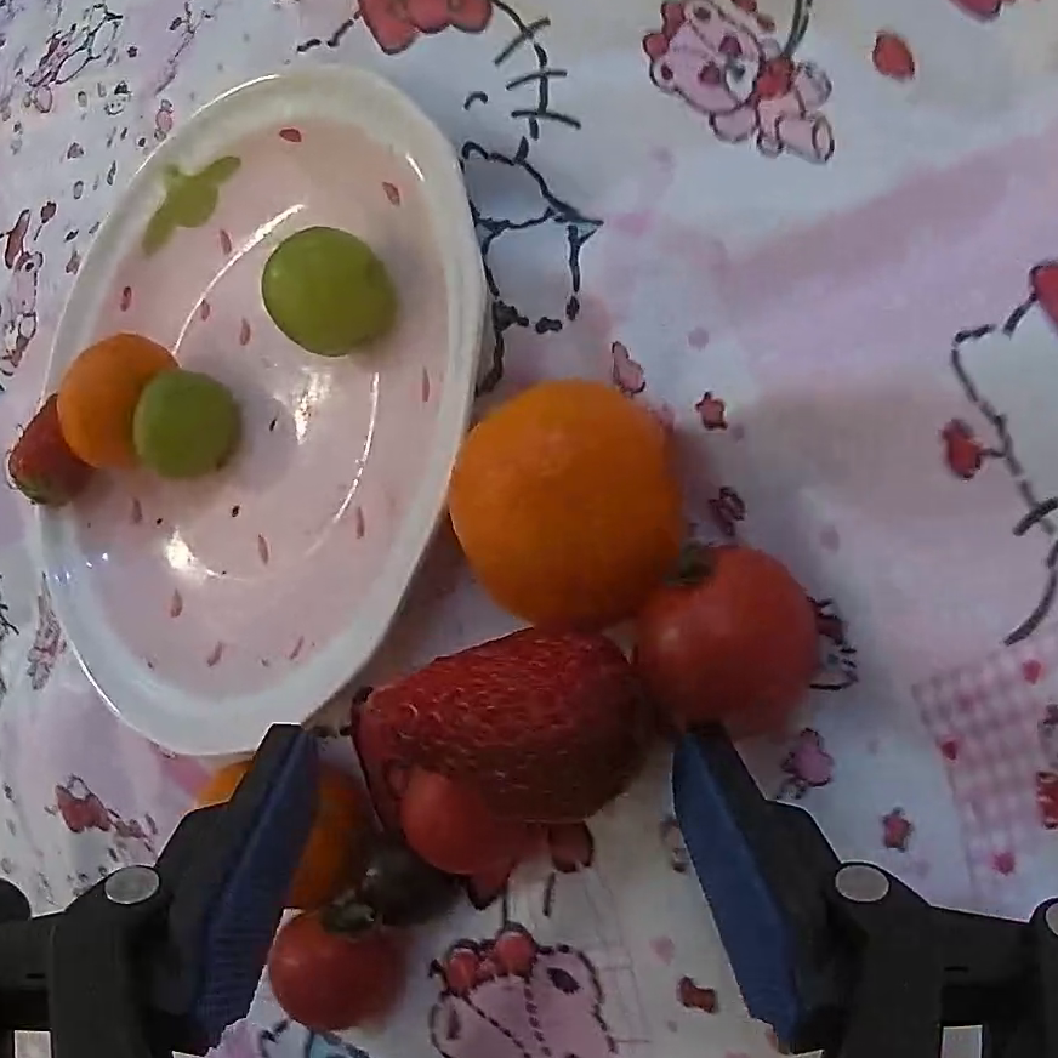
Query: Sweeping your gaze up the frame from its lower edge, which would you notice first, the large orange mandarin near (568, 516) or the large red strawberry near (540, 718)?
A) the large orange mandarin
B) the large red strawberry
Result: B)
Query: Reading the image line by line, starting at the top like a page of text, which of the large orange mandarin near (568, 516) or the large red strawberry near (540, 718) comes earlier?
A) the large red strawberry
B) the large orange mandarin
Result: B)
